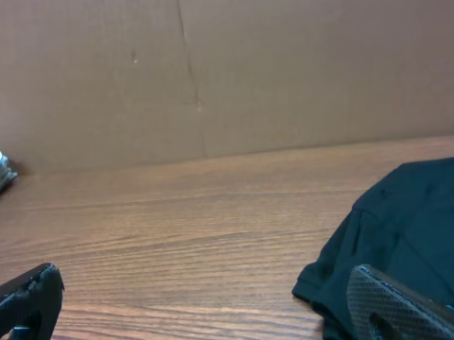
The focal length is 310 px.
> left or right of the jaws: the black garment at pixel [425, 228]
The black garment? right.
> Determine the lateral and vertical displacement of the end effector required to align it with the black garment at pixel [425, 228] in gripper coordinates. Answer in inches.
It's 9.0 inches right and 4.6 inches down.
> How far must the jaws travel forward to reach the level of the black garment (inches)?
I'd say 7.6 inches.
